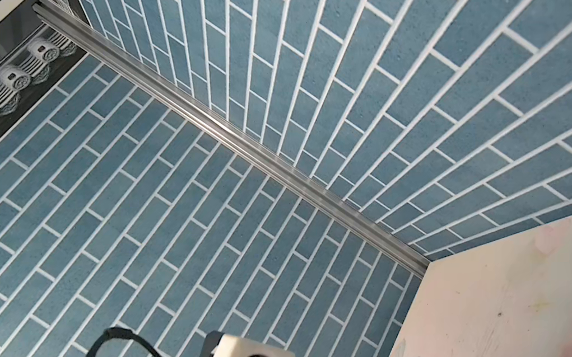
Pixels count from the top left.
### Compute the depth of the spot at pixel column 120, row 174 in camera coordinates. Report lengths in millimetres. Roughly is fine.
767 mm.

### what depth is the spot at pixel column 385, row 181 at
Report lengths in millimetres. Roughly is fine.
642 mm.

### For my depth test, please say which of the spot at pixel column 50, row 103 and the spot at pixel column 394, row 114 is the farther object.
The spot at pixel column 50, row 103.

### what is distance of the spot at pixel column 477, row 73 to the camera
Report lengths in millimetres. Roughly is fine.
389 mm.

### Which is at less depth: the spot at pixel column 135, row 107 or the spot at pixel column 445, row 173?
The spot at pixel column 445, row 173.

